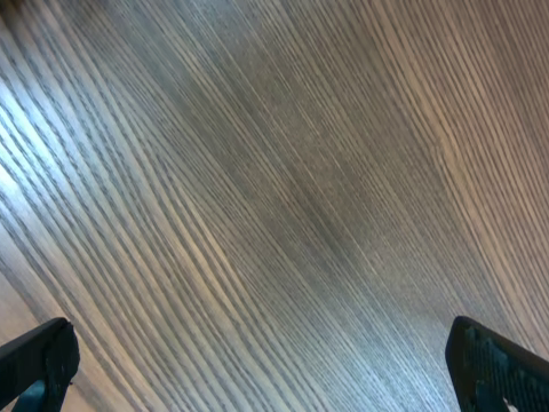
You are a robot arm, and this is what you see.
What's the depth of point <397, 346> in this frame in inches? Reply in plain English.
Around 8.8 inches.
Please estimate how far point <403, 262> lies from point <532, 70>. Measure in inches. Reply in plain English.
It comes to 4.6 inches.
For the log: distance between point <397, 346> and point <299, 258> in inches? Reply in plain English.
Approximately 3.3 inches.
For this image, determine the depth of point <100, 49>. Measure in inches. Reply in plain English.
It's about 6.9 inches away.
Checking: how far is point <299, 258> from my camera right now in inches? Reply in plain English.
8.1 inches from the camera.
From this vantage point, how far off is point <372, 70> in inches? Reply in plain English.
Somewhere near 7.3 inches.
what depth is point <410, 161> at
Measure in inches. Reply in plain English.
I'd estimate 7.7 inches.
